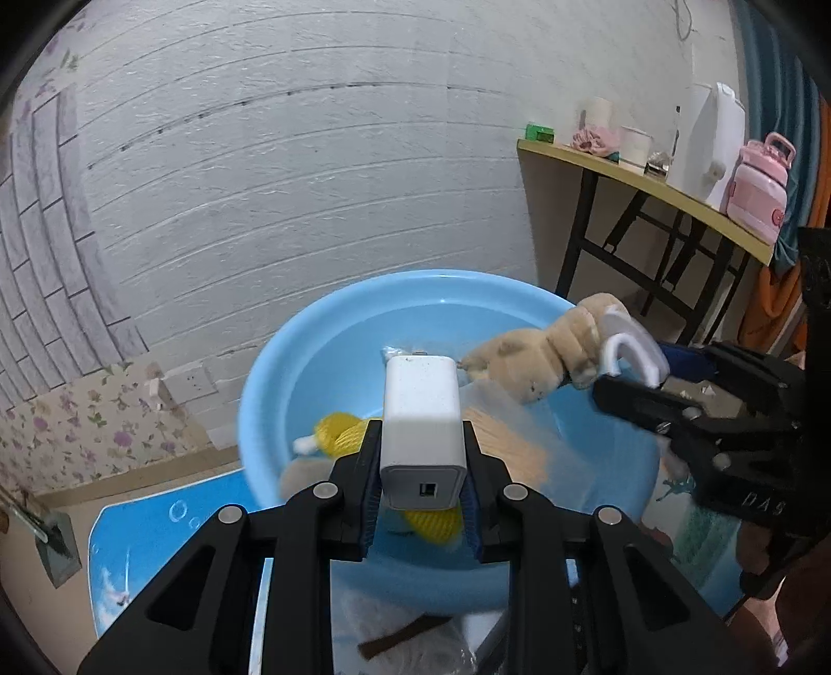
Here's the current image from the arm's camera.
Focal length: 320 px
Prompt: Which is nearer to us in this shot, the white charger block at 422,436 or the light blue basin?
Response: the white charger block

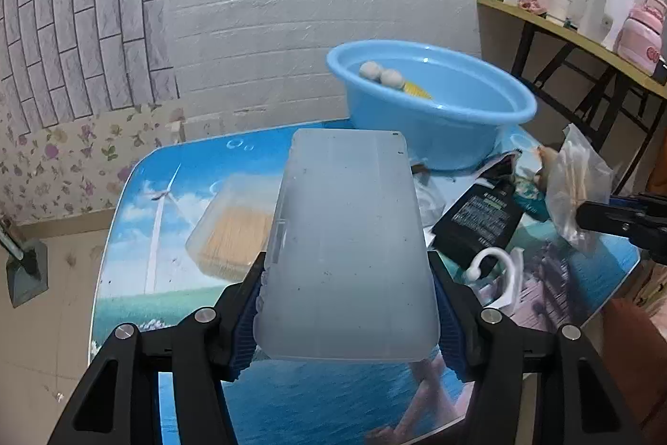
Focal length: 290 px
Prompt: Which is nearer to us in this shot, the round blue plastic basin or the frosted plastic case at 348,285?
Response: the frosted plastic case

